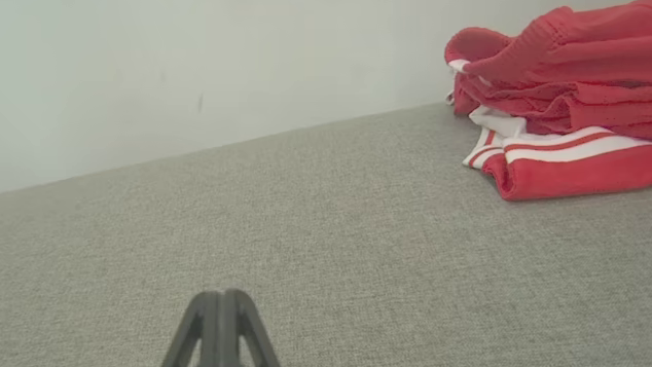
What's the depth of the spot at pixel (465, 58) in this frame in cm?

37.6 centimetres

Please identify which of the spot at pixel (127, 304) and the spot at pixel (137, 0) is nearest the camera.

the spot at pixel (127, 304)

depth from camera for the spot at pixel (122, 314)
Use cm.

23.3 centimetres

Range to the spot at pixel (259, 163) in cm?

38.7 centimetres

Camera distance of the spot at pixel (405, 244) in cm?

26.1 centimetres

